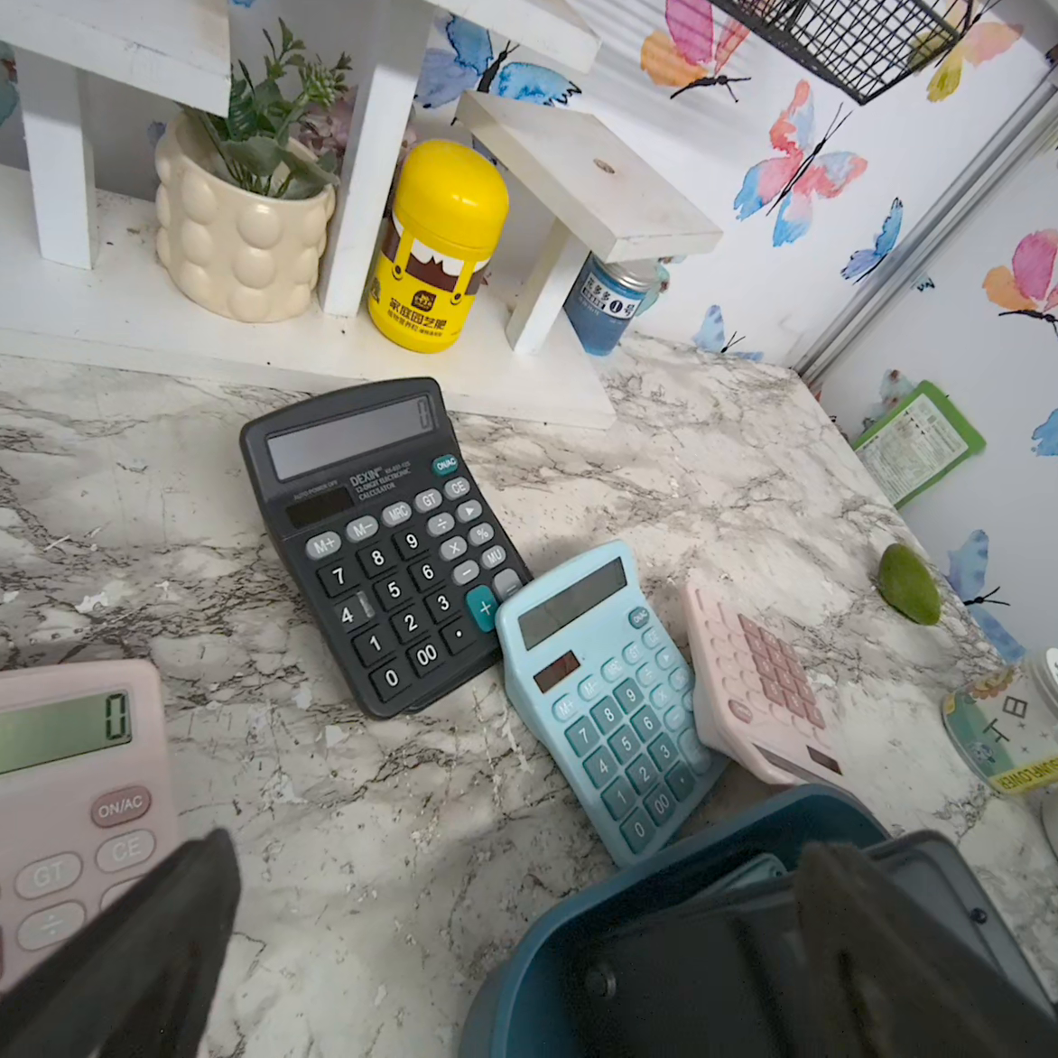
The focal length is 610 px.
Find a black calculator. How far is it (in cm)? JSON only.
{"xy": [394, 544], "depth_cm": 31.0}
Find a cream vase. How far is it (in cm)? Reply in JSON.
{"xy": [237, 243], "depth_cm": 35.4}
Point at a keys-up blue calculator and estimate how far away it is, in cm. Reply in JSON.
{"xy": [598, 676], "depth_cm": 34.3}
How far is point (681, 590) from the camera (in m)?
0.410
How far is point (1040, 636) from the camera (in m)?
0.645
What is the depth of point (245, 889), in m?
0.240
